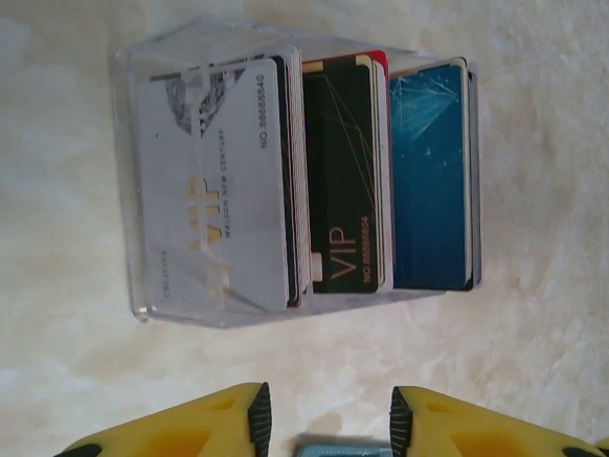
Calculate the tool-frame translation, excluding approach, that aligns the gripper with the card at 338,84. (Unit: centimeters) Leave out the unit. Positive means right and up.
0.2, 6.2
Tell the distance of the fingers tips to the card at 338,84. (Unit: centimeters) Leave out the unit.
11.5
